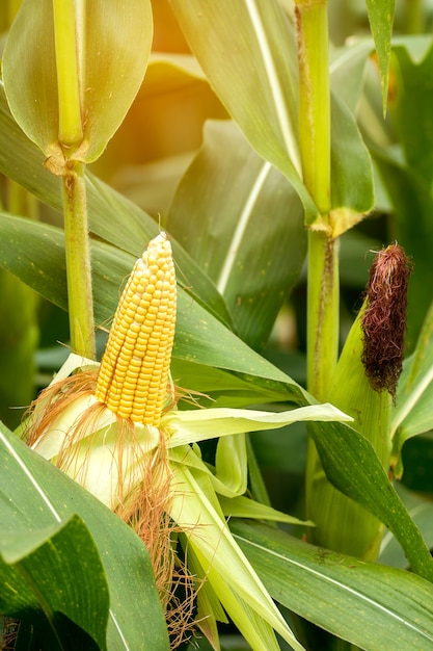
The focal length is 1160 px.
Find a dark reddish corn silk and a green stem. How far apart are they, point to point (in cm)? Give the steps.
Dark reddish corn silk: pixel (386, 319), depth ≈ 76.0 cm
Green stem: pixel (79, 263), depth ≈ 76.8 cm
Gap across the image ≈ 20.6 cm
Depth gap = 76.8 − 76.0 = 0.8 cm
Distance = √(gap across the image² + depth gap²) = √(20.6² + 0.8²) = 20.6 cm
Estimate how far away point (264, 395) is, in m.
0.821
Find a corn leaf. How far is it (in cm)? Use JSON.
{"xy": [240, 229], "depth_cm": 102.4}
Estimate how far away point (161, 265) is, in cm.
71.0
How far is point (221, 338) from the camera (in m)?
0.799
